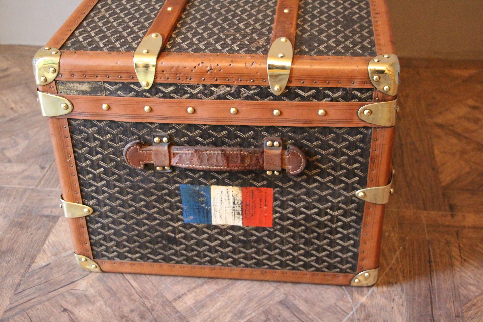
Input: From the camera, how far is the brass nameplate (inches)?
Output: 45.3 in.
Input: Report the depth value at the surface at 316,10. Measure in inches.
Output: 49.1 in.
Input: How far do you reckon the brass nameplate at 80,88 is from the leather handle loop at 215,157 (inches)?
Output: 8.4 in.
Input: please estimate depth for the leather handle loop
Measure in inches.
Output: 45.5 in.
